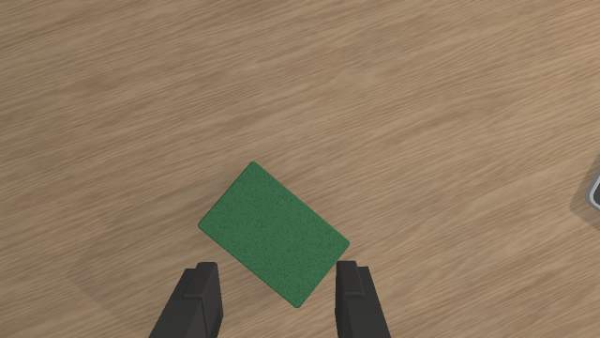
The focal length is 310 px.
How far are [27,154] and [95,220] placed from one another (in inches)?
3.14

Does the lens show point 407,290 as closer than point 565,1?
Yes

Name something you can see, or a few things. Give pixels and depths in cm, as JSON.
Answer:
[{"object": "sponge", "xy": [274, 234], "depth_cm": 24.8}]

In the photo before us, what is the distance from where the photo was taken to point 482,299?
0.296 meters

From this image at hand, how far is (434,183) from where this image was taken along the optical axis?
297 millimetres

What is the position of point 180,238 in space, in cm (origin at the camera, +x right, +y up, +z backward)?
(-10.5, -6.1, -27.5)

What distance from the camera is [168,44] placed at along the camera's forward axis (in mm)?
281

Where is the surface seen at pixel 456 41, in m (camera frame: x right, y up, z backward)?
(0.152, 0.124, -0.305)

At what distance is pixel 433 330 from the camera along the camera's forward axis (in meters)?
0.290

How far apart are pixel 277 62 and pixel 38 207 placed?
242 mm

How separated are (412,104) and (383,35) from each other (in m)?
0.072

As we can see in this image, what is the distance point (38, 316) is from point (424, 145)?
369mm

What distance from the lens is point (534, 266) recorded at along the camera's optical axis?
11.87 inches

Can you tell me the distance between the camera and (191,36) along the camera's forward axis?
0.284 metres

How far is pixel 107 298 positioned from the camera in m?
0.268

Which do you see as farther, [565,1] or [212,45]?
[565,1]

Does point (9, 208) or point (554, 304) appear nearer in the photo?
point (9, 208)

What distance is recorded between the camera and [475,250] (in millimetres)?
297
